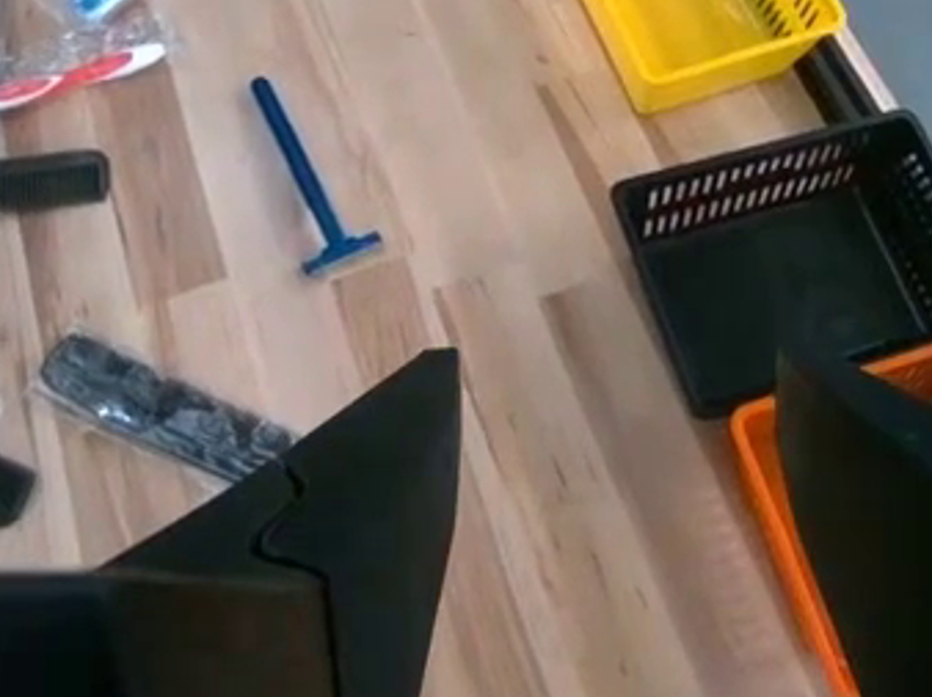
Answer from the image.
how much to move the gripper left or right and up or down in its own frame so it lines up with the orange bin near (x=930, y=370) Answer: right 15.4 cm / down 13.7 cm
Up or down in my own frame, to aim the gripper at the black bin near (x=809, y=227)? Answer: down
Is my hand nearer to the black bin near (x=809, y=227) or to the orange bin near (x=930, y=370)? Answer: the orange bin
